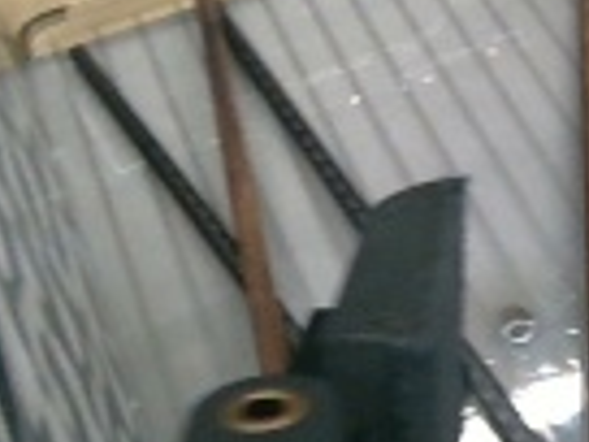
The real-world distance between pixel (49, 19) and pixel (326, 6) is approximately 7 cm.
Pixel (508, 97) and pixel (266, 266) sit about 7 cm from each other.
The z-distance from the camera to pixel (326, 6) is 24 cm.
